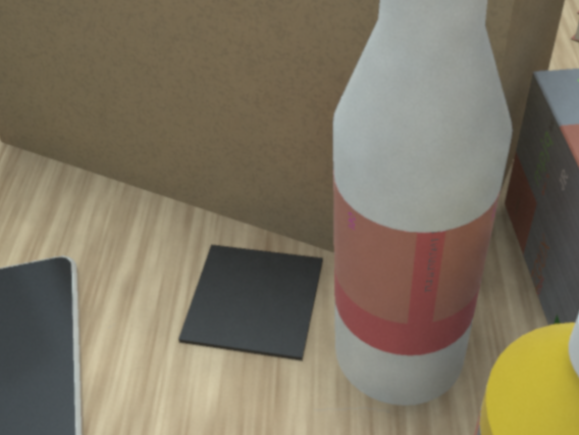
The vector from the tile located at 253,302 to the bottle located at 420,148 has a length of 6.6 in.
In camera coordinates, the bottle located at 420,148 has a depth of 9.1 in.
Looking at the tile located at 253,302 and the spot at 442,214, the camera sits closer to the spot at 442,214.
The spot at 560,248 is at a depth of 13.3 in.
